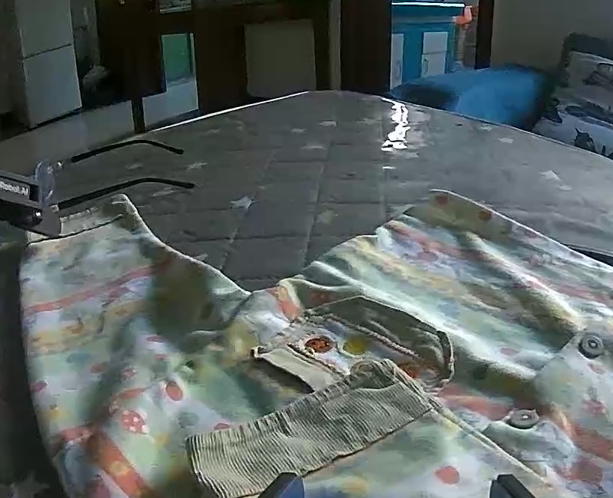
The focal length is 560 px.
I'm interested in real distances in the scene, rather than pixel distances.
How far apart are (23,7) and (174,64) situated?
1.355 metres

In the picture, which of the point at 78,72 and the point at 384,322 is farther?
the point at 78,72

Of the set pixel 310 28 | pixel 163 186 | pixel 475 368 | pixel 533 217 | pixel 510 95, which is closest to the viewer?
pixel 475 368

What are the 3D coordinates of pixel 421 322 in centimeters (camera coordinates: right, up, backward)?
(5.7, -3.6, -27.1)

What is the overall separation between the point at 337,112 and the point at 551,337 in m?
0.502

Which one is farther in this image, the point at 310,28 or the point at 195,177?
the point at 310,28

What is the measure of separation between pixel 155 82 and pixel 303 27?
1.835m

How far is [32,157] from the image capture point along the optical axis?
11.017 feet

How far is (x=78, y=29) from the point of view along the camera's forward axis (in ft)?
13.703

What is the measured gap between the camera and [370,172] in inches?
19.56

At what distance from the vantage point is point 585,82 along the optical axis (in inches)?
64.13

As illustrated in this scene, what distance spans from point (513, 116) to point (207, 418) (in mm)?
1638

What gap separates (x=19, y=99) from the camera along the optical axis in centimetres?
395.9

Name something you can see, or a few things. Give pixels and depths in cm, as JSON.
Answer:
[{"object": "shirt", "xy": [471, 373], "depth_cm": 24.6}]

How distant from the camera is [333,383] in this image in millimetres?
239

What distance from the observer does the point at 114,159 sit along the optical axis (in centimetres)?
60.1

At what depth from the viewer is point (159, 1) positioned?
13.218ft

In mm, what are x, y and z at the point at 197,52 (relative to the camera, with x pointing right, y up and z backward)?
(-649, 1139, -3046)
